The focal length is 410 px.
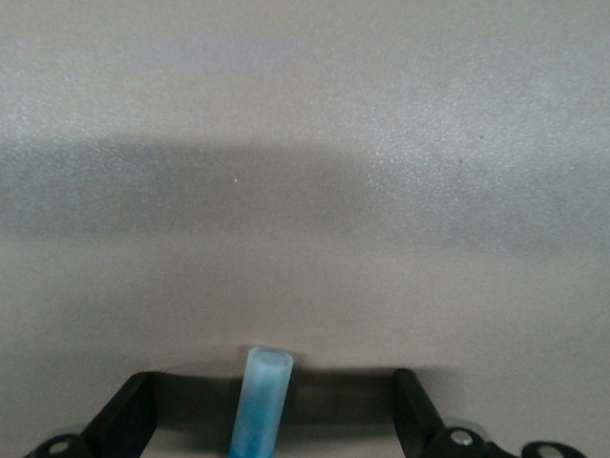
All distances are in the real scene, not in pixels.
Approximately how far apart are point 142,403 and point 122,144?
0.282 ft

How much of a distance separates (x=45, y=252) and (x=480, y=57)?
0.15m

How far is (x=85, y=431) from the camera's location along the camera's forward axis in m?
0.11

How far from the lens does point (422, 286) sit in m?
0.14

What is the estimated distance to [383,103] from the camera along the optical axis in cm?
12.6

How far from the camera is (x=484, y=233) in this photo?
133mm

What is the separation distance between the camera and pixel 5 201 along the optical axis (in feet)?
0.42

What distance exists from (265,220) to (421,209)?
0.165ft

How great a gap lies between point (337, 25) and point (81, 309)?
4.84 inches

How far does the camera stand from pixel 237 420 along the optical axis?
13.5 centimetres

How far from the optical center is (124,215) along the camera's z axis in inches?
5.11

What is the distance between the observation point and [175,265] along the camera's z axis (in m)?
0.13

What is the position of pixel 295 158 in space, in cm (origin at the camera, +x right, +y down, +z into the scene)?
(-0.3, -2.2, 12.8)

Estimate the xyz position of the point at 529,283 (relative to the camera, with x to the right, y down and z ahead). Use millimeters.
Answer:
(75, 18, 135)

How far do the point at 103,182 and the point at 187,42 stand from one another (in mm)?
51

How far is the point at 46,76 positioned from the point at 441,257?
13.7 cm

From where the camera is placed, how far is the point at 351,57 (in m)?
0.12

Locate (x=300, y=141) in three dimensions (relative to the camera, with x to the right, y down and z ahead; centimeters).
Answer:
(-0.1, -2.7, 12.7)
